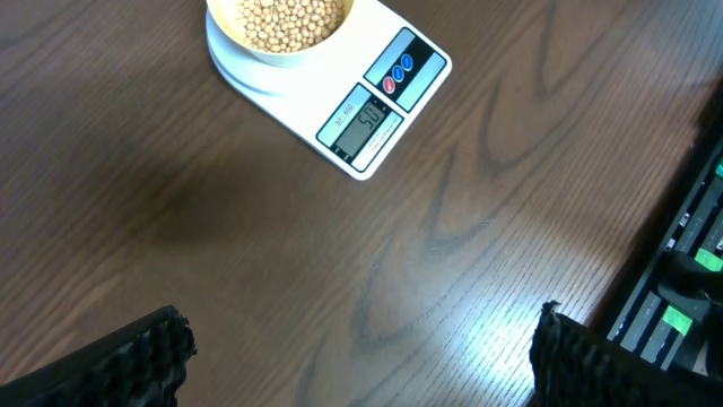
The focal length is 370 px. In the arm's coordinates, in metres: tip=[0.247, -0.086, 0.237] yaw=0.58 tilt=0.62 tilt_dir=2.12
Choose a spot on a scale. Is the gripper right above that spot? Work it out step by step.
Scale: pixel (328, 92)
Spot straight below the gripper: (357, 285)
Error right in the image ≈ -0.031 m
Error up in the image ≈ 0.177 m
Image right, in the arm's axes = (cos(yaw), sin(yaw)) = (cos(0.58), sin(0.58)) = (0.836, 0.548)
Image up, in the arm's axes = (-sin(yaw), cos(yaw)) = (-0.548, 0.836)
Move = error right × image right + error up × image up = -0.031 × (0.836, 0.548) + 0.177 × (-0.548, 0.836) = (-0.123, 0.131) m
Goal = tip + move = (0.247, -0.086) + (-0.123, 0.131) = (0.124, 0.045) m
Distance to move = √((-0.123)² + 0.131²) = 0.180 m
Lined up (within 0.02 m)? 0.180 ≥ 0.02, so no
